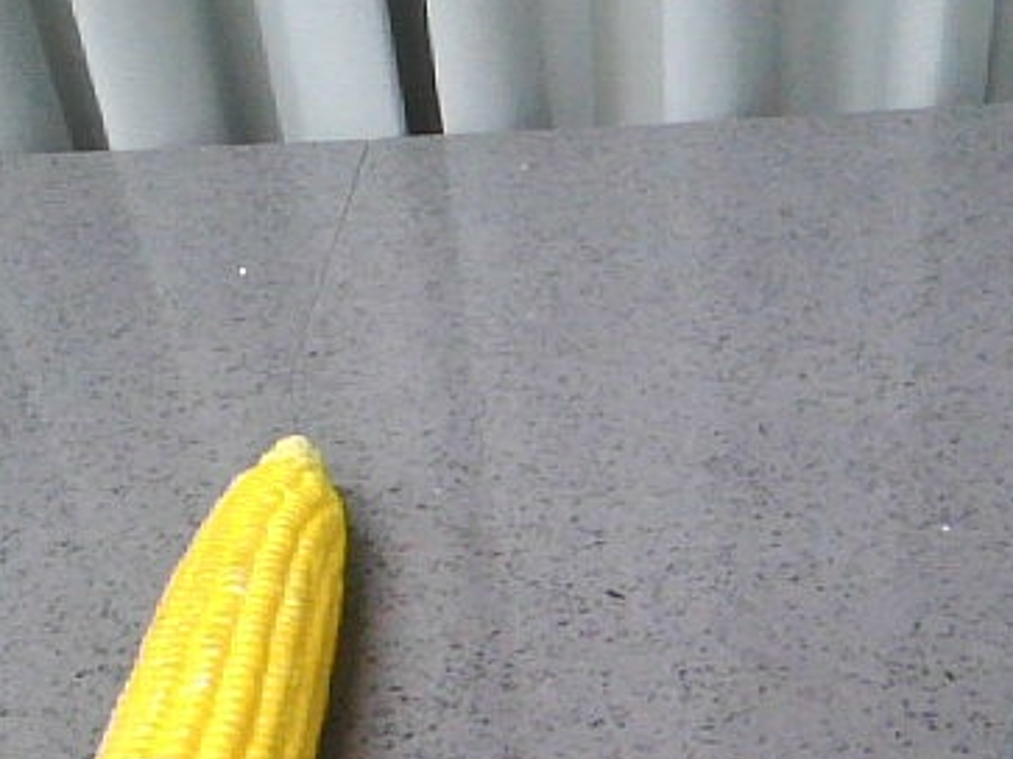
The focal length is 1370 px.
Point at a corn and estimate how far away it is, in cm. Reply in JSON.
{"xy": [227, 690], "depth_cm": 32.3}
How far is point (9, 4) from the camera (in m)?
0.690
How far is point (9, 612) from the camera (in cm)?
42.4
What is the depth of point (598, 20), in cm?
69.1
